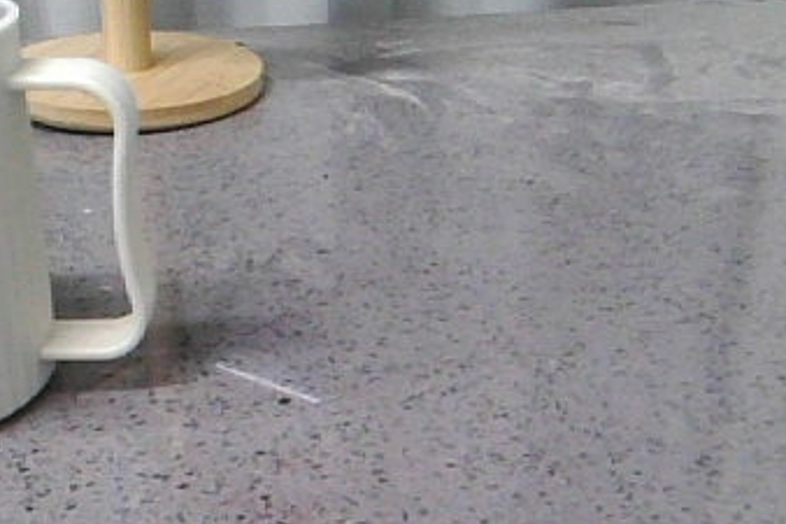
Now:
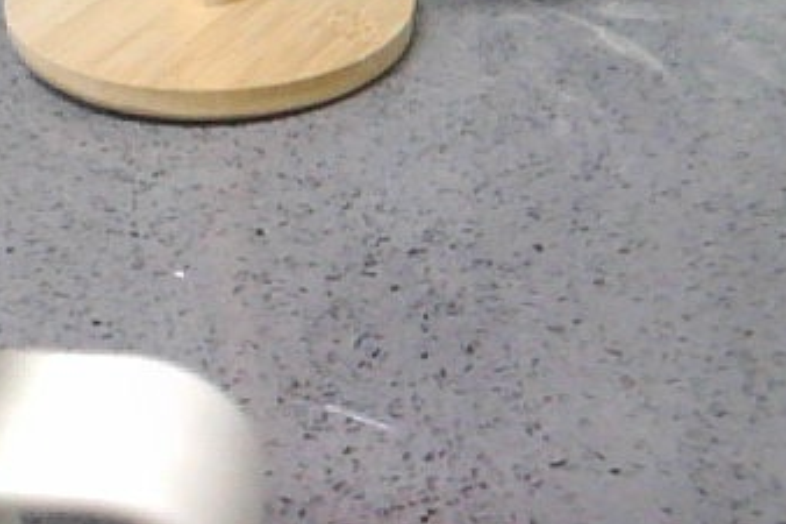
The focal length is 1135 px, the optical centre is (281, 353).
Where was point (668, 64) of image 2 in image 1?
[422, 99]
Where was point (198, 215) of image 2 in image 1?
hidden
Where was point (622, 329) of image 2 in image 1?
[367, 204]
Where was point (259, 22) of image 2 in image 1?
[160, 78]
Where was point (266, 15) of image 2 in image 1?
[164, 75]
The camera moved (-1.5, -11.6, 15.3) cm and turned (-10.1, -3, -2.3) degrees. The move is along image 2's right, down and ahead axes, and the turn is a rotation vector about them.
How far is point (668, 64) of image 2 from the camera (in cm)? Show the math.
In image 1: (422, 99)
Lens distortion: small
With the camera's turn undone = (422, 99) rotated by (10.1, 3, 2.3) degrees = (508, -118)
Disparity in y = -118 - 64 = -182 px
Pixels from centre = -118 - 353 = -471 px
Depth = (focal length * move down - pixels from centre * move ahead) / disparity = (1135 * (-11.6) - (-471) * 15.3) / (-182) = (-13166 - (-7206.3)) / (-182) = -5959.7 / (-182) = 32.7 cm
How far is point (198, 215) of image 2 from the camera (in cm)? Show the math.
In image 1: hidden, so can't triangulate
Estimated depth: about 27.4 cm
